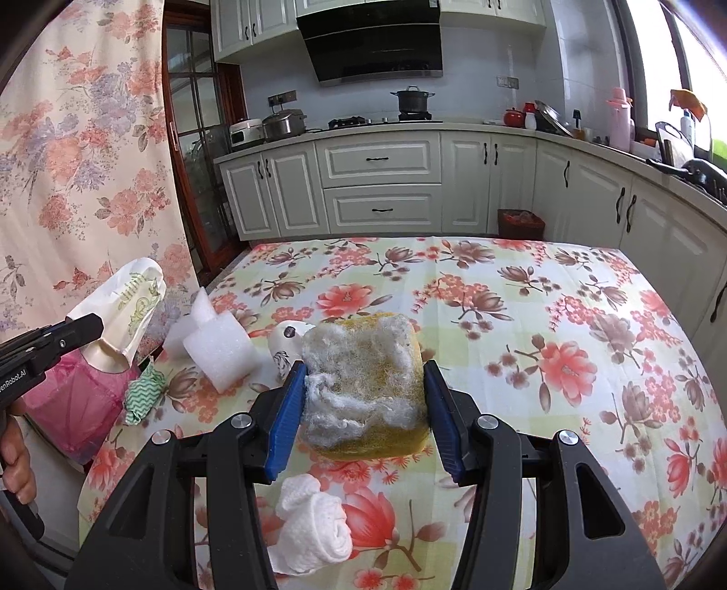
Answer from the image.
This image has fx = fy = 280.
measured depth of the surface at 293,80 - 1.7 meters
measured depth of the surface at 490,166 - 1.4 meters
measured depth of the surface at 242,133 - 1.6 meters
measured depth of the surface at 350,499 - 0.2 meters
